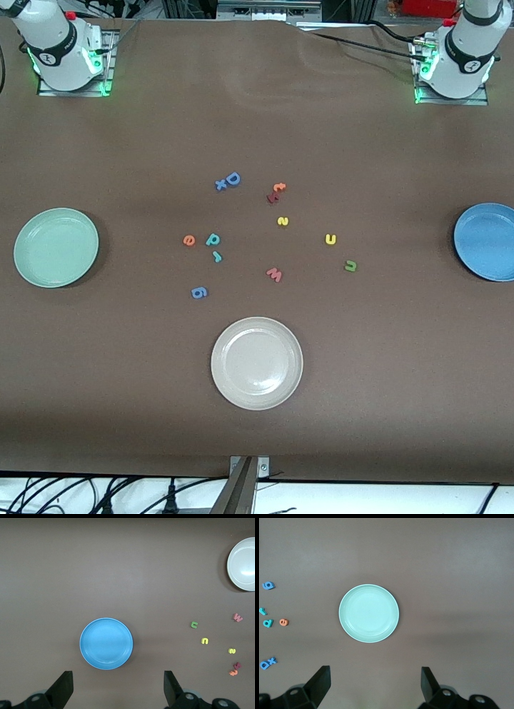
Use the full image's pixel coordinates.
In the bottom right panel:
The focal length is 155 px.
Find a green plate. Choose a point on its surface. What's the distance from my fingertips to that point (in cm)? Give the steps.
Where the fingertips would meet: pixel (377, 670), depth ≈ 16.4 cm
Green plate: pixel (369, 613), depth ≈ 52.6 cm
Ahead = object depth − fingertip depth = 52.6 − 16.4 = 36.2 cm
Right of the fingertips ≈ -5.2 cm
Down from the fingertips ≈ -6.3 cm
Distance = √(ahead² + right² + down²) = √(36.2² + (-5.2)² + (-6.3)²) = 37.1 cm
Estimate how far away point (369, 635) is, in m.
0.539
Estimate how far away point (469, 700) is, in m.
0.099
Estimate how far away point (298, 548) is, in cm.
49.2
